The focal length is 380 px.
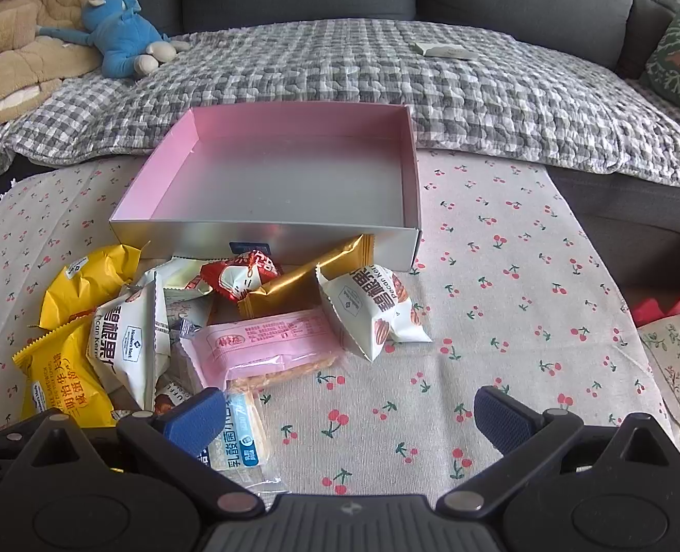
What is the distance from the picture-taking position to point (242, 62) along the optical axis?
19.73 inches

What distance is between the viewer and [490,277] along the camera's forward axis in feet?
0.95

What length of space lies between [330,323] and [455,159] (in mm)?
283

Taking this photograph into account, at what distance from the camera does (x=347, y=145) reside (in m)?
0.40

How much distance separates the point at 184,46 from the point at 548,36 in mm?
821

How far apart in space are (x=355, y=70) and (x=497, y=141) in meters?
0.19

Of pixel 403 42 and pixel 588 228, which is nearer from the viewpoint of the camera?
pixel 588 228

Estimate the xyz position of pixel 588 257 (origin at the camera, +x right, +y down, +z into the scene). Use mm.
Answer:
(235, -21, 309)

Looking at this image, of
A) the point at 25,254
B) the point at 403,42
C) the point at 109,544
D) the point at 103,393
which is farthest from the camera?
the point at 403,42

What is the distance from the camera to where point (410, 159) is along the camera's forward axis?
1.083 feet

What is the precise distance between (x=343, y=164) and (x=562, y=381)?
286 mm

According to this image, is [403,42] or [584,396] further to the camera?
[403,42]

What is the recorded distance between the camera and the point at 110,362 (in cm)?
18.4

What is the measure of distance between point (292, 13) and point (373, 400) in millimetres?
846

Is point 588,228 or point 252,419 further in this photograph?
point 588,228

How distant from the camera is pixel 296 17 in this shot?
725 millimetres

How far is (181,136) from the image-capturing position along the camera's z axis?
385 millimetres

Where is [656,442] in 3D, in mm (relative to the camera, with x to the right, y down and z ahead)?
(71, 36, 58)

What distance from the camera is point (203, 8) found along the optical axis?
0.70 metres

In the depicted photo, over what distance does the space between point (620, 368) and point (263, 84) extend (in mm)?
484

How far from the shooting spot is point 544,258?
30.6cm

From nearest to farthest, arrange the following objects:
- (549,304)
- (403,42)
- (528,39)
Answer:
(549,304), (403,42), (528,39)

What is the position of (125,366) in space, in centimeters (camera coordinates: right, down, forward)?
(-12.0, 4.8, 18.6)
